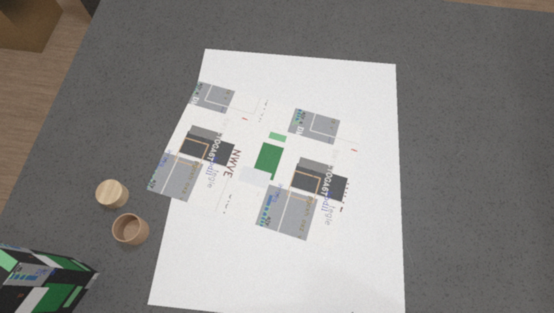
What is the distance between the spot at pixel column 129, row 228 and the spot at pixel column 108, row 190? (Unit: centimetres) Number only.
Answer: 6
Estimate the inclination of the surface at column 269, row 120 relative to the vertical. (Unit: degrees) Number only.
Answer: 90
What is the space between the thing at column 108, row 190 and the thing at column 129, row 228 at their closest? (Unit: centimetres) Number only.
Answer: 3
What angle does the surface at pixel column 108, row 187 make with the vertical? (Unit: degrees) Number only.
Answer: 90
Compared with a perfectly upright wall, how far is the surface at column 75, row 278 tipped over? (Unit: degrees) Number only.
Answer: 0
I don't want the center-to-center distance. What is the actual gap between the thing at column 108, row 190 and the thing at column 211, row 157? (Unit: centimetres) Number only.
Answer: 3
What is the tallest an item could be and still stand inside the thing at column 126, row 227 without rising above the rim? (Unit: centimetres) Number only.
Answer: 3
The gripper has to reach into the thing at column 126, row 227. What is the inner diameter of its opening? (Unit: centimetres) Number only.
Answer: 4
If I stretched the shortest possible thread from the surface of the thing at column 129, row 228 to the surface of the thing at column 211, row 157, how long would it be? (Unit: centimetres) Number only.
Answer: 4
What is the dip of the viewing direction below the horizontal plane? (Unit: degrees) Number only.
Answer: 68
